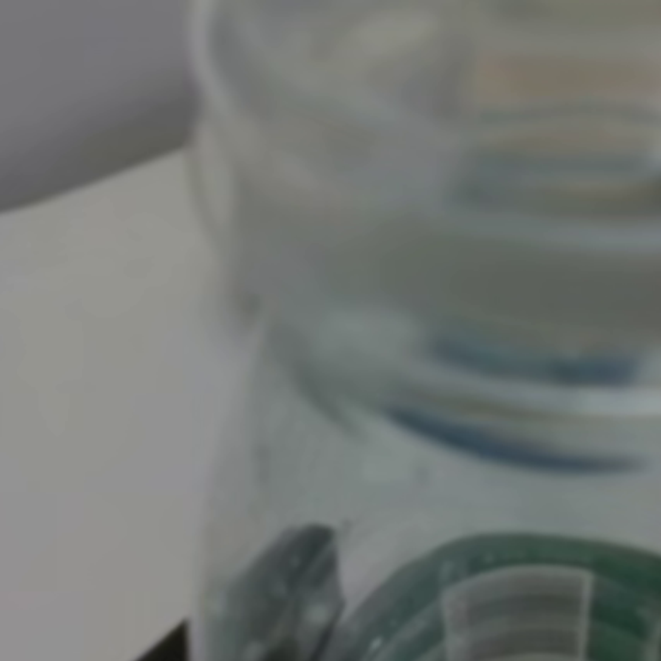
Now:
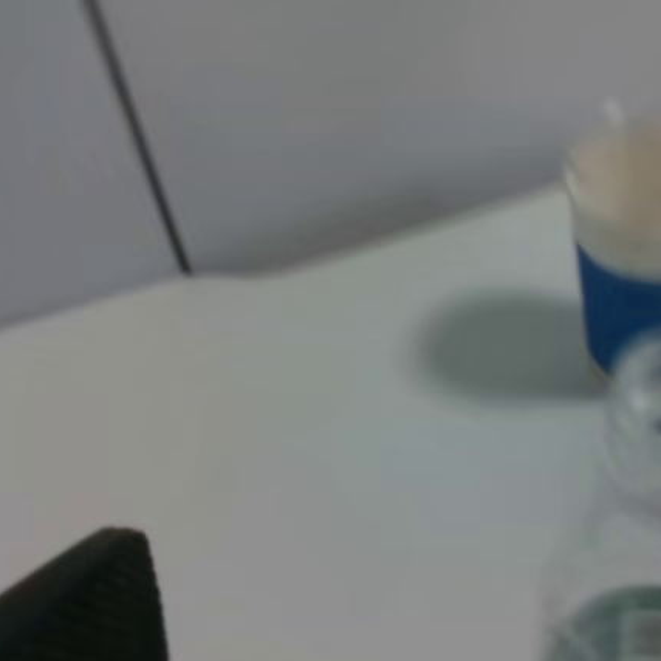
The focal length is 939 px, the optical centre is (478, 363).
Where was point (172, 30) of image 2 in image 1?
[30, 22]
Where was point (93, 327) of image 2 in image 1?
out of view
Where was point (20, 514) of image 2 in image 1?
out of view
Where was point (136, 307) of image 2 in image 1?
out of view
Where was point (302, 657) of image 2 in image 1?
out of view
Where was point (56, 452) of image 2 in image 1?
out of view
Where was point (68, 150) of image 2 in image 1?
out of view
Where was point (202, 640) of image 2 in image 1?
out of view
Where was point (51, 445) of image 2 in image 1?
out of view
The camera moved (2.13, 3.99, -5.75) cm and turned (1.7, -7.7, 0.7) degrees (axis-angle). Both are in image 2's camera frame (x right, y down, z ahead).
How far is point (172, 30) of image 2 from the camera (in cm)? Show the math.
Same point in image 1: (30, 22)
Lens distortion: small
Without the rotation = (30, 22) rotated by (-1.7, 7.7, -0.7) degrees = (176, 74)
Shift in y = 74 - 30 = 44 px
Pixels from centre = 74 - 363 = -289 px
Depth = (focal length * move down - pixels from centre * move ahead) / shift = (939 * 3.99 - (-289) * (-5.75)) / 44 = (3746.61 - 1661.75) / 44 = 2084.86 / 44 = 47.4 cm
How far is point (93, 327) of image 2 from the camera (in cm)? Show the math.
Same point in image 1: out of view, so can't triangulate
Depth by eye: about 51.8 cm
